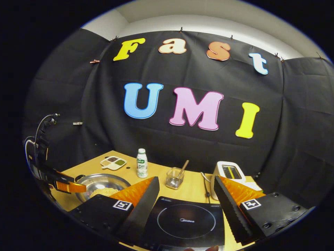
Input: Can you tell how far pixel (189, 186) is from the camera? [cm] Format: JSON
Output: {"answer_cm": 55.4}
Input: How far off is pixel (260, 124) from whoever took this picture? [cm] Format: JSON
Output: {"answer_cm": 70.4}
Input: Check whether the distance from the camera to pixel (162, 85) exceeds 40 centimeters. Format: JSON
Output: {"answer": true}
Input: Estimate depth: pixel (138, 70). [cm] Format: JSON
Output: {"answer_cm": 86.1}
Input: Compute the depth of pixel (234, 134) in camera coordinates. [cm] Format: JSON
Output: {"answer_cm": 77.3}
Input: How far is pixel (246, 74) from where the picture was taken? [cm] Format: JSON
Output: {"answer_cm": 70.3}
Input: Find the depth of pixel (277, 87). [cm] Format: JSON
Output: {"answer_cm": 61.7}
